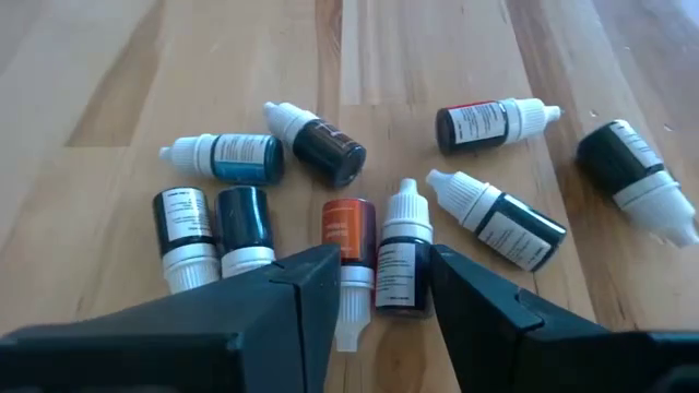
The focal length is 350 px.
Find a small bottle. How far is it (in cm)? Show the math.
Pixel: (510, 227)
Opposite edges: (427, 178), (553, 253)
Size in the image = sqrt((553 - 427)**2 + (253 - 178)**2) = 147 px
Real size ~ 4.9 cm
Depth = focal length * real size / size in the image = 350 * 4.9 / 147 = 11.7 cm
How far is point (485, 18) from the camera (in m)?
0.182
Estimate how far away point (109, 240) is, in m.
0.139
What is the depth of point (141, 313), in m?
0.053
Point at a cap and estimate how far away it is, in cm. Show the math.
Pixel: (406, 223)
Opposite edges: (388, 208), (428, 211)
Size in the image = sqrt((428 - 388)**2 + (211 - 208)**2) = 40 px
Real size ~ 1.4 cm
Depth = focal length * real size / size in the image = 350 * 1.4 / 40 = 12.2 cm
